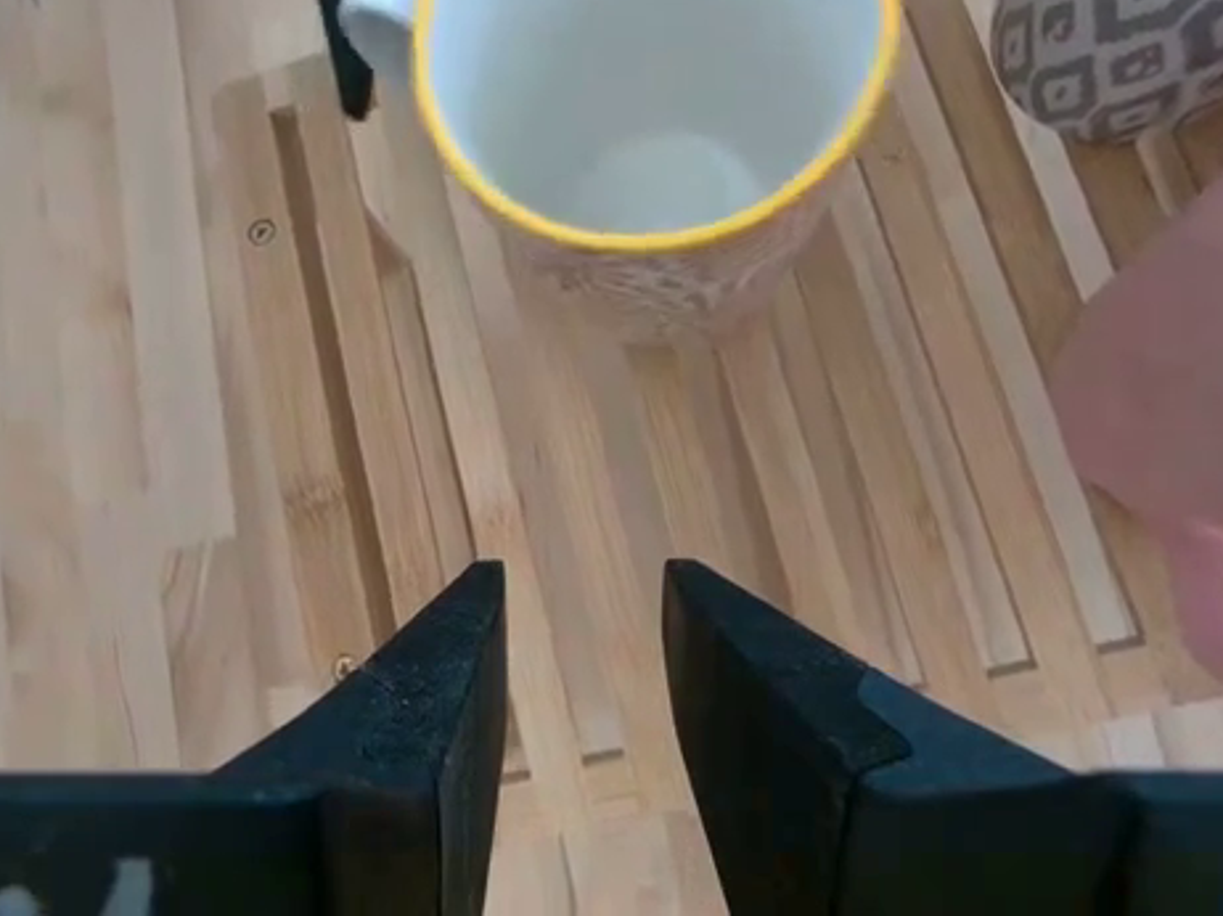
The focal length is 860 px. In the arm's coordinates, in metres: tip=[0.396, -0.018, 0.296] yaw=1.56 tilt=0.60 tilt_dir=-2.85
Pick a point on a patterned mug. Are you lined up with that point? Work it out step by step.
Patterned mug: at (1134, 41)
Spot straight below the gripper: (645, 608)
Offset right in the image ≈ 0.115 m
Offset up in the image ≈ 0.122 m
Image right, in the arm's axes = (cos(yaw), sin(yaw)) = (cos(1.56), sin(1.56)) = (0.011, 1.000)
Image up, in the arm's axes = (-sin(yaw), cos(yaw)) = (-1.000, 0.011)
Move = offset right * image right + offset up * image up = 0.115 * (0.011, 1.000) + 0.122 * (-1.000, 0.011) = (-0.121, 0.116) m
Target = tip + move = (0.396, -0.018) + (-0.121, 0.116) = (0.275, 0.098) m
Distance to move = sqrt((-0.121)^2 + 0.116^2) = 0.168 m
Lined up (within 0.02 m)? 0.168 >= 0.02, so no
